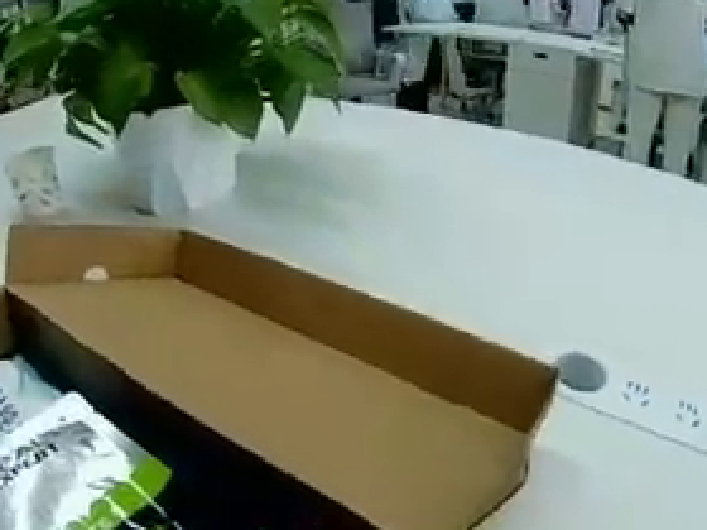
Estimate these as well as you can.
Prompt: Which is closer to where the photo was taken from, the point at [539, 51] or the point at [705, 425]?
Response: the point at [705, 425]

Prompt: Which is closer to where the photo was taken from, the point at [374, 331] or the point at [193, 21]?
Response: the point at [374, 331]

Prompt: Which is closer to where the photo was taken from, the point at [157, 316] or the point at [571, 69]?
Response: the point at [157, 316]

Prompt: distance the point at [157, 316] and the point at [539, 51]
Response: around 2966mm

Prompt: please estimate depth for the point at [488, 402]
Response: around 290mm

